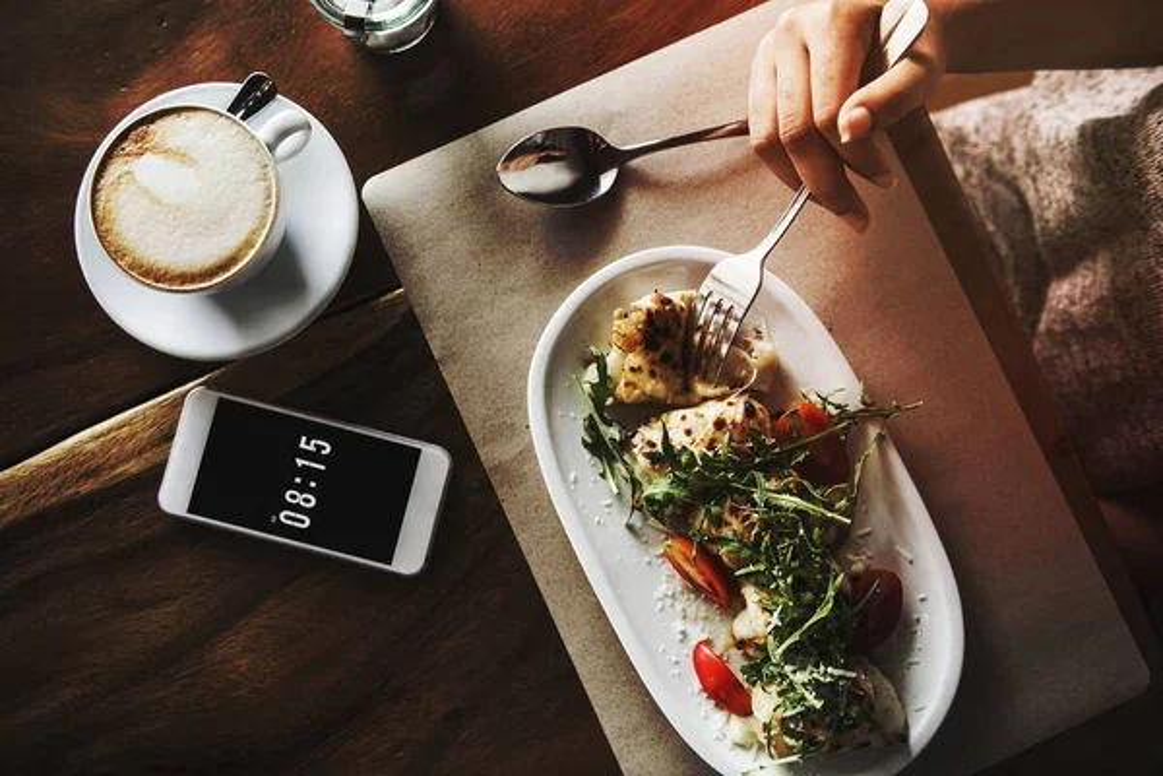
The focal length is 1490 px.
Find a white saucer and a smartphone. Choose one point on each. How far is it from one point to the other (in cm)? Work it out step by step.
White saucer: pixel (260, 293), depth ≈ 73.8 cm
Smartphone: pixel (305, 482), depth ≈ 75.7 cm
Offset across the image ≈ 9.6 cm
Depth offset = 75.7 - 73.8 = 1.9 cm
Total distance = sqrt(offset across the image^2 + depth offset^2) = sqrt(9.6^2 + 1.9^2) = 9.8 cm
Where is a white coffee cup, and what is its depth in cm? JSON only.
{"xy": [192, 194], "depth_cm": 70.7}
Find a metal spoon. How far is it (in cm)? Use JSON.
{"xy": [582, 161], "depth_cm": 76.9}
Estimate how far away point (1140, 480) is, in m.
0.775
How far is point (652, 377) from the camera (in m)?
0.742
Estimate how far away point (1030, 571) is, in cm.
77.7
